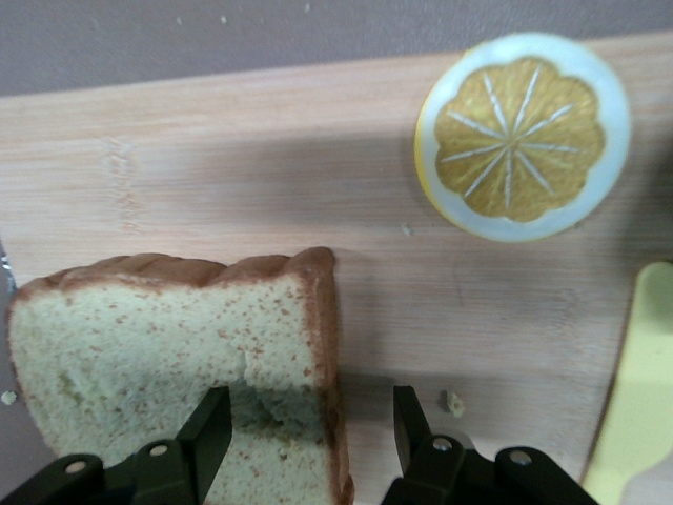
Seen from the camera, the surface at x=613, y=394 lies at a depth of 13.6 centimeters.
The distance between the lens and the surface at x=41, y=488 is 9.5 centimeters.
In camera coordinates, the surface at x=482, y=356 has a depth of 14.3 centimeters.
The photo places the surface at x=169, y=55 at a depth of 14.4 centimeters.
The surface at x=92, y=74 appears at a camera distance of 15.3 centimeters.
